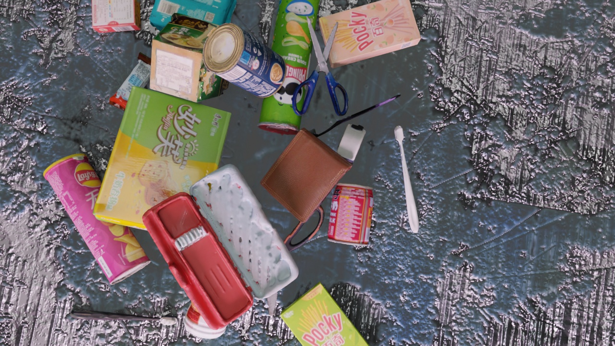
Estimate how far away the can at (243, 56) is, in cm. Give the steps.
Opposite edges: (207, 37), (282, 83)
Physical span across the line of sight ≈ 13.0 cm
Span in the image = √((282 − 207)² + (83 − 37)²) = 88 px
Focal length ≈ 440 px
Distance = focal length × physical span ÷ span in the image = 440 × 13.0 ÷ 88 = 65.0 cm
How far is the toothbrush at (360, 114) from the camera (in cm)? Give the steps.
Opposite edges: (314, 135), (398, 94)
Physical span across the line of sight ≈ 15.7 cm
Span in the image = √((398 − 314)² + (135 − 94)²) = 93 px
Distance = focal length × physical span ÷ span in the image = 440 × 15.7 ÷ 93 = 74.3 cm
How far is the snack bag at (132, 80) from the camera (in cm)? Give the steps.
Opposite edges: (150, 58), (117, 107)
Physical span across the line of sight ≈ 10.1 cm
Span in the image = √((150 − 117)² + (107 − 58)²) = 59 px
Distance = focal length × physical span ÷ span in the image = 440 × 10.1 ÷ 59 = 75.3 cm
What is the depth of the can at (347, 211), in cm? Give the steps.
Opposite edges: (355, 184), (347, 244)
Physical span across the line of sight ≈ 9.6 cm
Span in the image = √((355 − 347)² + (244 − 184)²) = 61 px
Distance = focal length × physical span ÷ span in the image = 440 × 9.6 ÷ 61 = 69.2 cm
